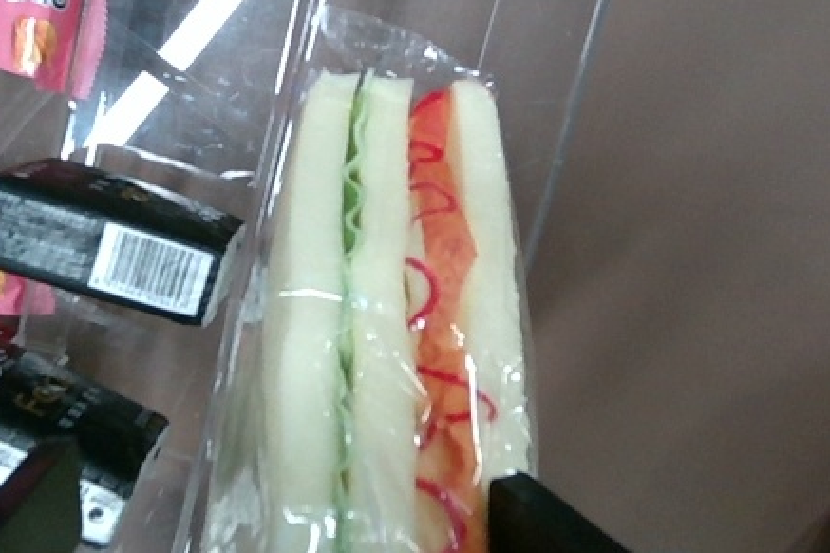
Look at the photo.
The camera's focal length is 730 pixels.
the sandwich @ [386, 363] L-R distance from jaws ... 17 millimeters right
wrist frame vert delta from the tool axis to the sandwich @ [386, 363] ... 22 millimeters up
